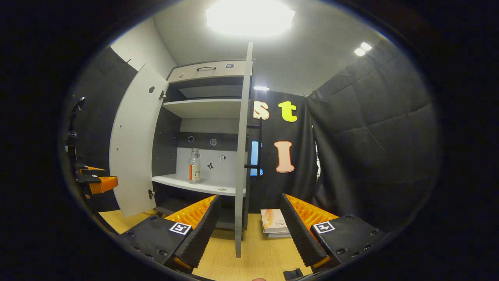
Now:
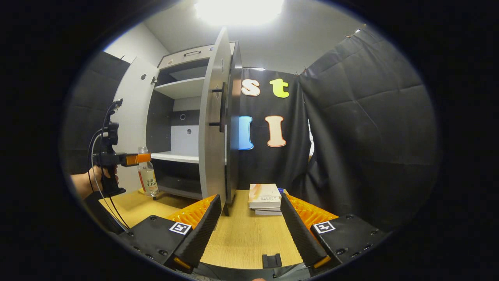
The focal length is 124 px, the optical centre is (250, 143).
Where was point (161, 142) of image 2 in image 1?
[166, 164]
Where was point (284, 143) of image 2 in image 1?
[292, 168]
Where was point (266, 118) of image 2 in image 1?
[275, 144]
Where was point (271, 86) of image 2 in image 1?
[280, 109]
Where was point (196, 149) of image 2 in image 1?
[205, 174]
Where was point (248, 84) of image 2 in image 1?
[257, 107]
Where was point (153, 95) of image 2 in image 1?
[161, 112]
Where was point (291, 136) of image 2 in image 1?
[299, 162]
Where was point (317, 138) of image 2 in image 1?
[324, 163]
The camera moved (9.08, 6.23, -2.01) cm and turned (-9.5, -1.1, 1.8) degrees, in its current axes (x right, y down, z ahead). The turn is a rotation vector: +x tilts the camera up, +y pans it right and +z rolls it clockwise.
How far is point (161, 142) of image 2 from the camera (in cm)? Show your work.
In image 1: (166, 164)
Lens distortion: too large to triangulate
Depth ≈ 64.9 cm
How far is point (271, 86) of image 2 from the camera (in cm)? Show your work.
In image 1: (280, 109)
Lens distortion: too large to triangulate
Depth ≈ 107.2 cm
